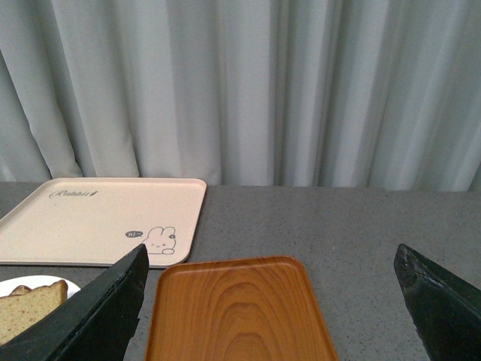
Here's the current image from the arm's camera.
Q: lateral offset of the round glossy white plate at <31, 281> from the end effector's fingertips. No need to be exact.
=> Should be 30 centimeters left.
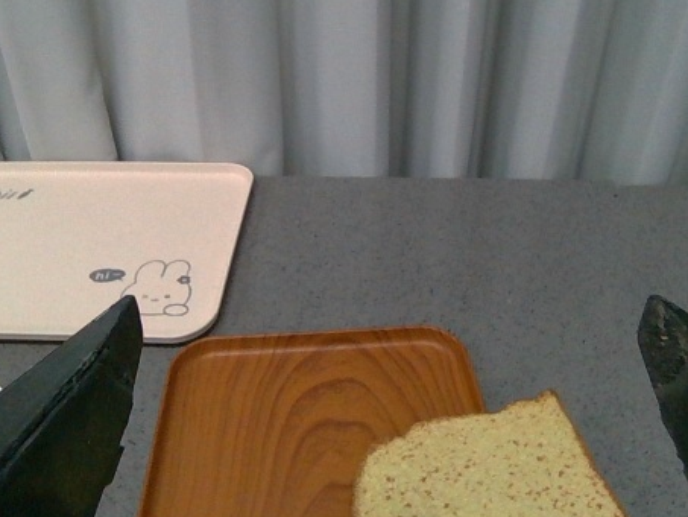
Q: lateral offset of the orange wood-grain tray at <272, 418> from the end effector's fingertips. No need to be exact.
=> Should be 5 centimeters left.
